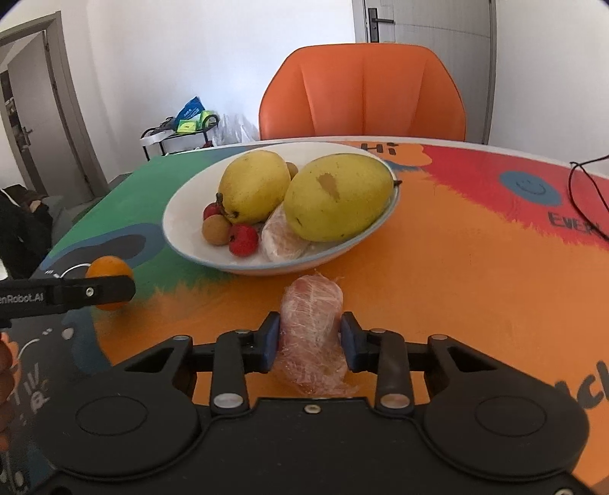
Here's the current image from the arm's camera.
Seen from the camera, the spot at 195,60 lies at a depth of 1.516 m.
From the viewpoint of this photo, the spot at 531,150 is 0.979 m away.
When the spot at 496,117 and the spot at 552,235 are compared by camera distance, the farther is the spot at 496,117.
The spot at 94,120 lies at roughly 1.822 m from the camera.
In camera coordinates, the spot at 179,263 has a depth of 0.230 m.
The depth of the spot at 227,197 is 0.208 m.
Taking depth into account, the spot at 496,117 and the spot at 531,150 are 0.493 m apart.
